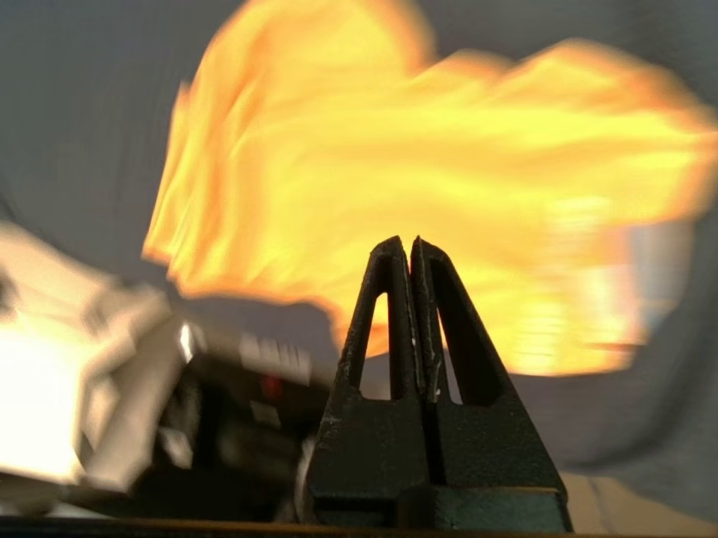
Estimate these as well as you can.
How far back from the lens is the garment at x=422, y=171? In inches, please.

Roughly 11 in.

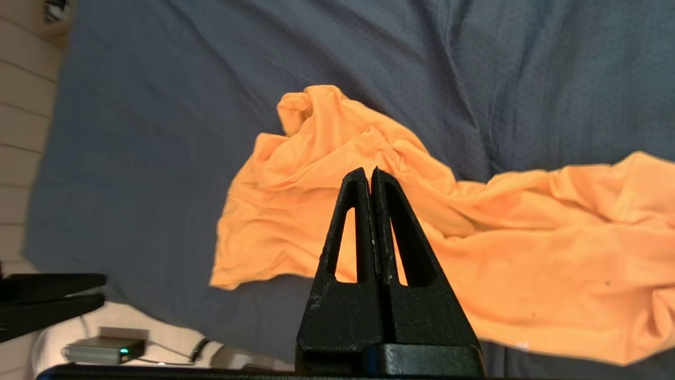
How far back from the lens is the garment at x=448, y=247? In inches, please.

Roughly 13 in.

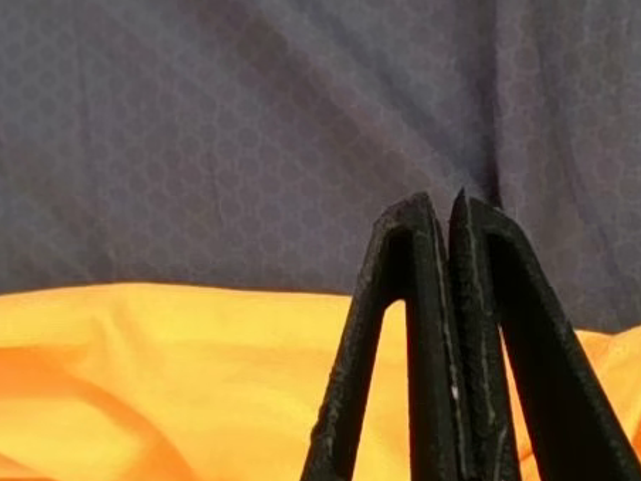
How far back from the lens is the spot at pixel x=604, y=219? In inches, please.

Roughly 10 in.

